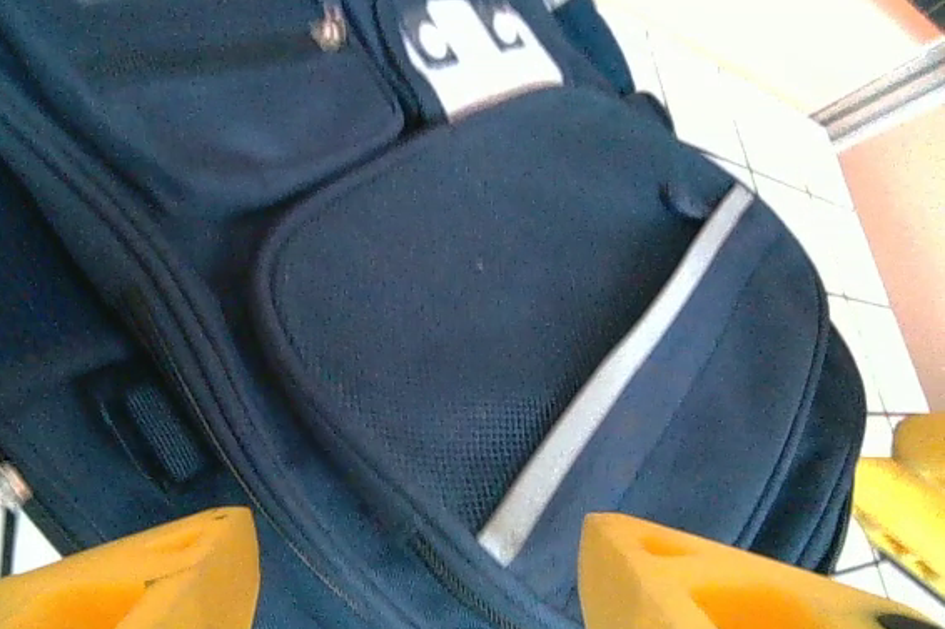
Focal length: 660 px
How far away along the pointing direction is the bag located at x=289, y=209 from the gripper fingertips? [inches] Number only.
4.4

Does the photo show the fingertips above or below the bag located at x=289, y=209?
below

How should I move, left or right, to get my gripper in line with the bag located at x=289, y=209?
left

